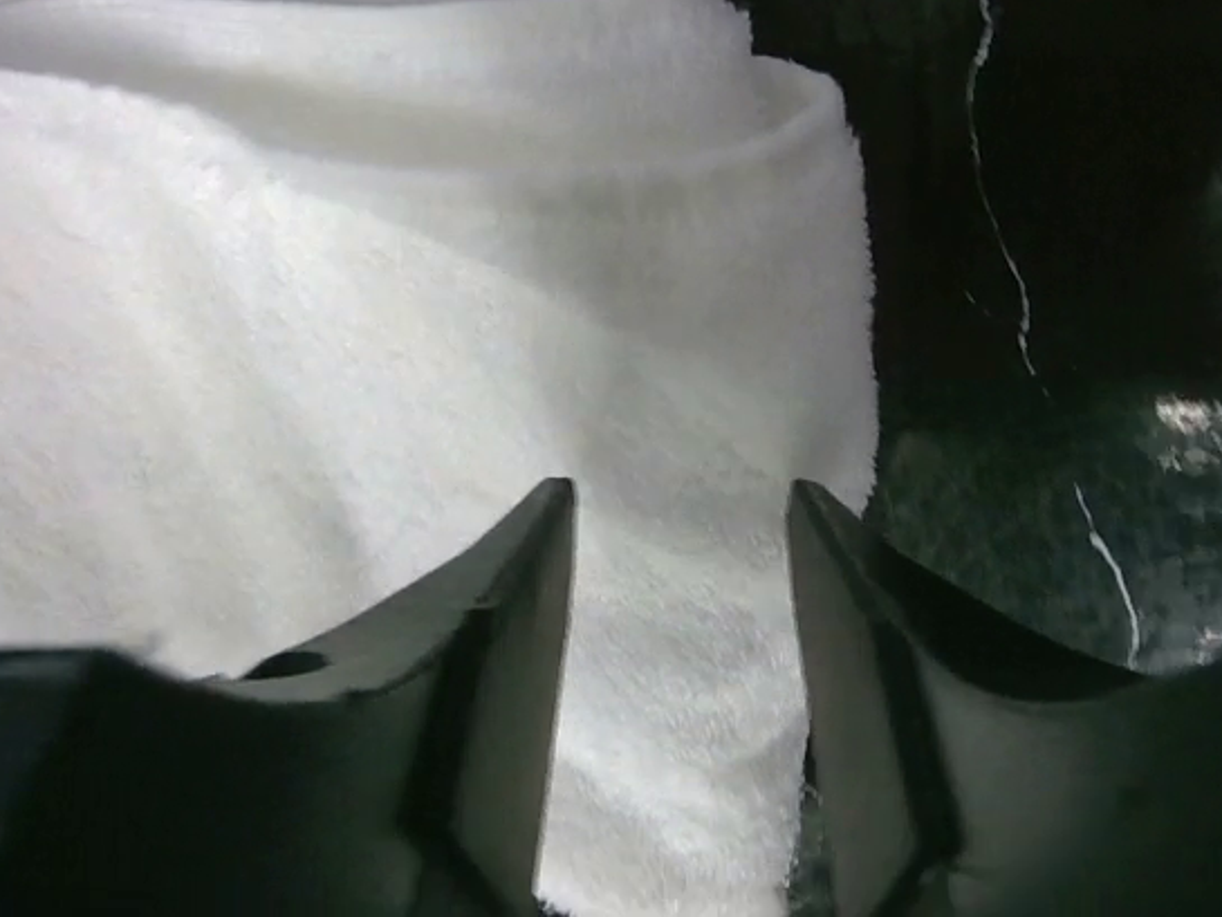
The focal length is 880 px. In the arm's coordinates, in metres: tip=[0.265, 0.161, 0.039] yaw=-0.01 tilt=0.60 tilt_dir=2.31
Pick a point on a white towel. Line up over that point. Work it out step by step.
White towel: pixel (346, 256)
Going straight down, the gripper lands at: (680, 502)
Gap right in the picture: about -0.067 m
Gap up in the picture: about 0.035 m
Picture right, in the arm's axes = (cos(yaw), sin(yaw)) = (cos(-0.01), sin(-0.01)) = (1.000, -0.010)
Picture up, in the arm's axes = (-sin(yaw), cos(yaw)) = (0.010, 1.000)
Move = gap right * picture right + gap up * picture up = -0.067 * (1.000, -0.010) + 0.035 * (0.010, 1.000) = (-0.067, 0.036) m
Target = tip + move = (0.265, 0.161) + (-0.067, 0.036) = (0.198, 0.197) m
Length of the move = sqrt((-0.067)^2 + 0.036^2) = 0.076 m
Lined up before the move (within 0.02 m)? 0.076 >= 0.02, so no
